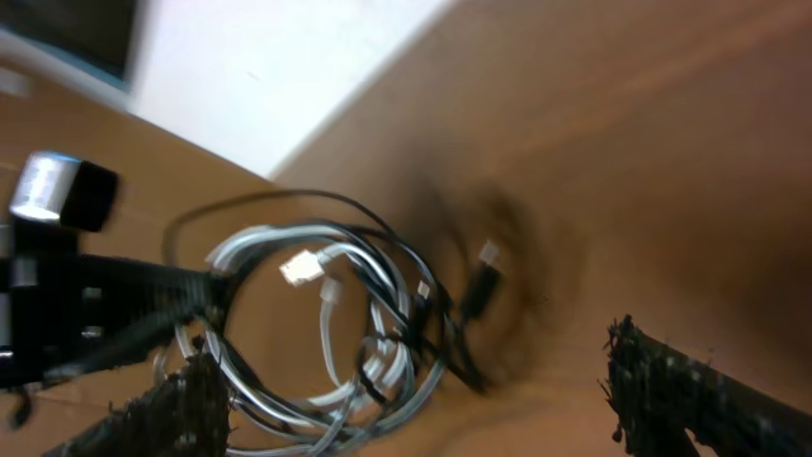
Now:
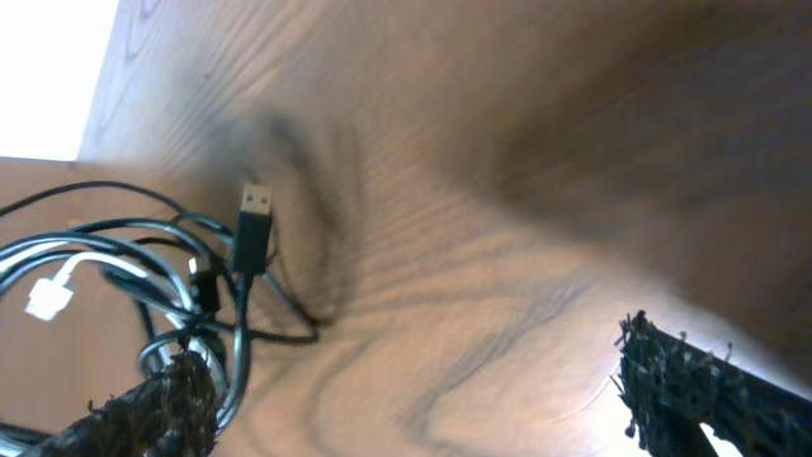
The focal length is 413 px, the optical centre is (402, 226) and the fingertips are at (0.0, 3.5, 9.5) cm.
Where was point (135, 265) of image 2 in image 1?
[380, 270]
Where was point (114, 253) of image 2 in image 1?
[369, 254]
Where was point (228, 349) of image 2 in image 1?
[425, 365]
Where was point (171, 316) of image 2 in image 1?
[394, 320]
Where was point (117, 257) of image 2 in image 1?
[370, 257]
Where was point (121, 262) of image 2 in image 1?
[372, 262]
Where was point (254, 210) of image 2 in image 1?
[491, 264]
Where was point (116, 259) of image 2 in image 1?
[369, 258]
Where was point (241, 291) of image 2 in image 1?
[456, 325]
